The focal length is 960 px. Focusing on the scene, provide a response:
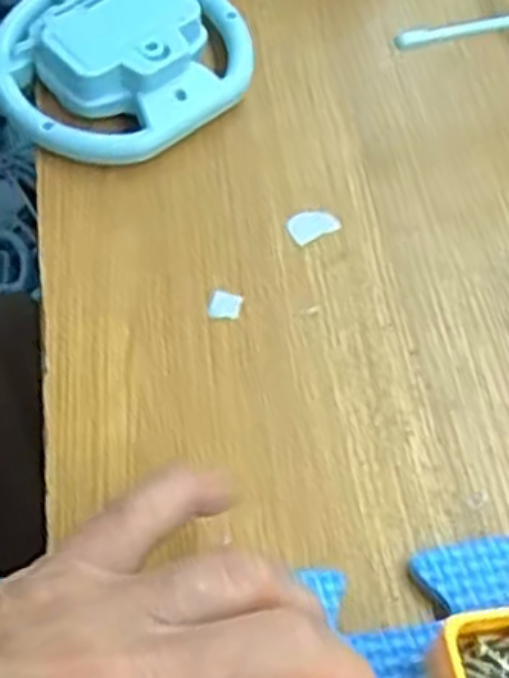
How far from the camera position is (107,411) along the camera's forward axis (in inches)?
12.74

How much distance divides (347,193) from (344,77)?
7.0 cm

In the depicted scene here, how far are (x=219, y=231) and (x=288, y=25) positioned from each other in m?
0.124

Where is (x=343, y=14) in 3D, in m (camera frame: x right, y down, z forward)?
(0.040, -0.149, 0.438)

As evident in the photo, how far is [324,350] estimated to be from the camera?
13.50 inches

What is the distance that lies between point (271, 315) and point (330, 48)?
0.148 metres

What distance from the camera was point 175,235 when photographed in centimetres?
35.6

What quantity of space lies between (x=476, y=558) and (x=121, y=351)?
0.427ft

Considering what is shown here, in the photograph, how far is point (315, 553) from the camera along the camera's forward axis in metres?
0.306

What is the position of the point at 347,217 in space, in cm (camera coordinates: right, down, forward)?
(3.5, -4.7, 37.0)

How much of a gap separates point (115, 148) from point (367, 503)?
0.522 feet

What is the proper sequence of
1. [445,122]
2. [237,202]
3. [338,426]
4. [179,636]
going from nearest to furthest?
[179,636]
[338,426]
[237,202]
[445,122]

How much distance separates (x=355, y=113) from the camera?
407 millimetres

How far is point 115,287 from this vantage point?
346mm

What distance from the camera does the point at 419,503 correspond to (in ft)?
1.047

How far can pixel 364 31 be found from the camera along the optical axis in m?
0.435

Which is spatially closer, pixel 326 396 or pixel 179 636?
pixel 179 636

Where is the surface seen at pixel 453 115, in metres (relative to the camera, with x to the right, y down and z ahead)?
(0.082, -0.094, 0.409)

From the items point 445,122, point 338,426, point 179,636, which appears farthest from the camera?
point 445,122

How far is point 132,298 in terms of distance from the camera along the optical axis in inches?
13.55

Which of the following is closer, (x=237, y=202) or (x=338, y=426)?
(x=338, y=426)

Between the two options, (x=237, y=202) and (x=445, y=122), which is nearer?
(x=237, y=202)

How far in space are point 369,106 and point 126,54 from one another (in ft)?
0.361
